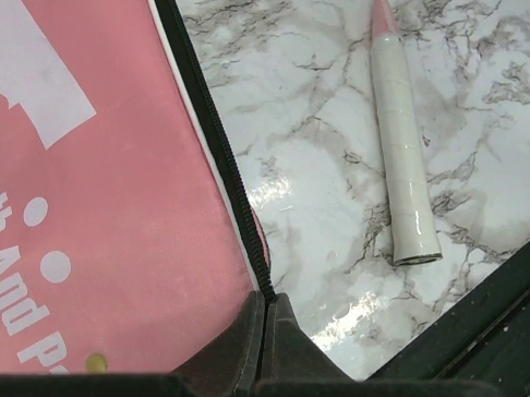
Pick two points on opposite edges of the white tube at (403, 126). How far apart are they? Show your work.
Real span ≈ 2.5 cm
Opposite edges: (379, 129), (417, 125)
Apparent span = √((417 − 379)² + (129 − 125)²) = 38 px
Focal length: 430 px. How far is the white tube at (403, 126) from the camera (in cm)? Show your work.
Distance from the camera = focal length × real span ÷ apparent span = 430 × 2.5 ÷ 38 = 28.3 cm
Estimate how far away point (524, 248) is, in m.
0.332
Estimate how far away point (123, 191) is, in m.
0.176
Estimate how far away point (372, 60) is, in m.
0.307
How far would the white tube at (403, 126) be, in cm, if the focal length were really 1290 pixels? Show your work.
Distance from the camera = focal length × real span ÷ apparent span = 1290 × 2.5 ÷ 38 = 84.9 cm
